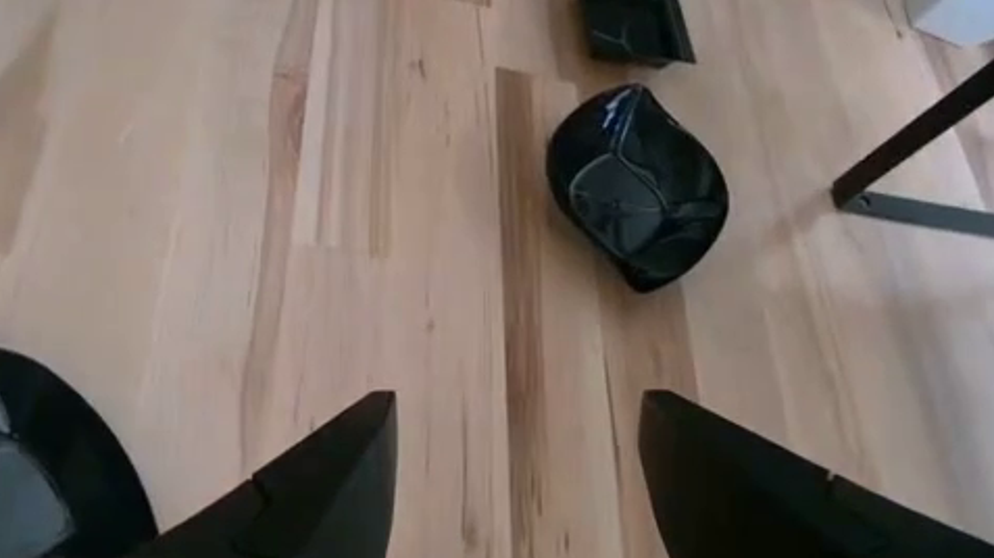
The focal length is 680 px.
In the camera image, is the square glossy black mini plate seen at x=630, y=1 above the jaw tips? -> Yes.
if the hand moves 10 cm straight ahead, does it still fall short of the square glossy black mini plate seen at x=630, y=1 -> Yes
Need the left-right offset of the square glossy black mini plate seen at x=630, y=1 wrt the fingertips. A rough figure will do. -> 8 cm to the right, roughly.
